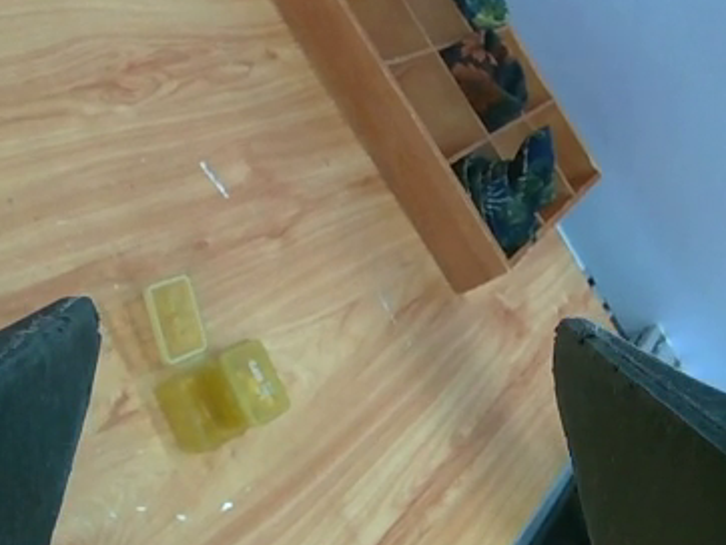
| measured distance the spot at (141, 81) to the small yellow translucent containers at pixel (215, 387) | 0.192m. |
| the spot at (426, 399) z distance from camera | 0.522m. |
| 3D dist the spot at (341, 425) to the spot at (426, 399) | 0.083m. |
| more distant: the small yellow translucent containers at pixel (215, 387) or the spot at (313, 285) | The spot at (313, 285). |
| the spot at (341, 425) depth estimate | 0.459m. |
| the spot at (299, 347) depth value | 0.459m. |
